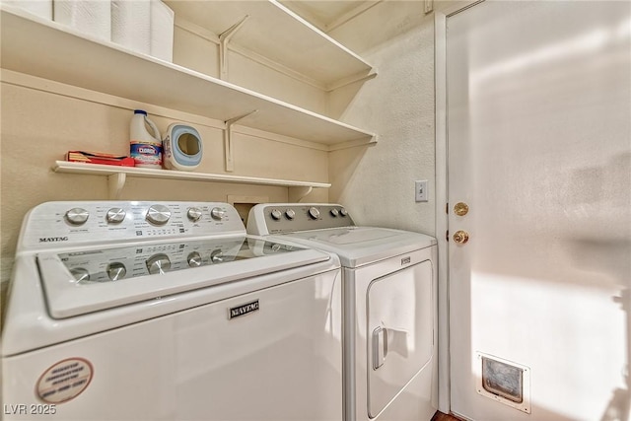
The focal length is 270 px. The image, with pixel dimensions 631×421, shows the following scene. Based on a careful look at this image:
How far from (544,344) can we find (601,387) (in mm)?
222

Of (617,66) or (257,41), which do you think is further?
(257,41)

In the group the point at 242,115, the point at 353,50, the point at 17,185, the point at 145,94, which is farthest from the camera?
the point at 353,50

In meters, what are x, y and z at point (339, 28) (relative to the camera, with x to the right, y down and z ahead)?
(0.19, -1.40, 2.11)

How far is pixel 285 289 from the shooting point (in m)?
0.80

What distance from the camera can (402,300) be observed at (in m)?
1.27

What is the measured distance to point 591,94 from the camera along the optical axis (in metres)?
1.20

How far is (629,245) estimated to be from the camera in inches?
44.1

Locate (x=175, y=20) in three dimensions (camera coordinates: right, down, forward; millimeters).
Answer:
(-713, -972, 1402)

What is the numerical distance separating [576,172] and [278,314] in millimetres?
1421

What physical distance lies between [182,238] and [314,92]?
154cm

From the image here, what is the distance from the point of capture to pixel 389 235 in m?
1.51

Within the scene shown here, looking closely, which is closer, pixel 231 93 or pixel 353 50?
pixel 231 93

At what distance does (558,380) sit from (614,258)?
0.61 m

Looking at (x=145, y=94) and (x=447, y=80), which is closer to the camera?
(x=145, y=94)

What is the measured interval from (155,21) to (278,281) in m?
1.15

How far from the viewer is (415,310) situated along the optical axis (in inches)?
53.7

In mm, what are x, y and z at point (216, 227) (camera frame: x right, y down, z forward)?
(-471, 80, 1305)

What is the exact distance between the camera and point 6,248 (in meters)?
0.97

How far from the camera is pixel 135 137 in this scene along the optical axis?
3.97 ft

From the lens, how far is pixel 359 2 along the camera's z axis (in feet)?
6.38

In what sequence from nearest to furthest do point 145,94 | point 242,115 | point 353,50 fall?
1. point 145,94
2. point 242,115
3. point 353,50

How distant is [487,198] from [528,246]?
0.30 m
